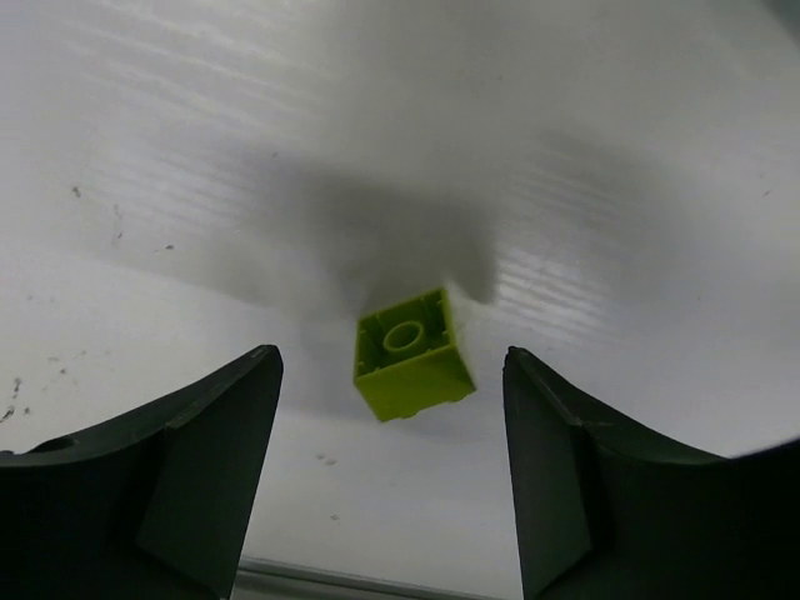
<question>Quick one: is the yellow-green lego under 80 mm wide?</question>
<answer>yes</answer>
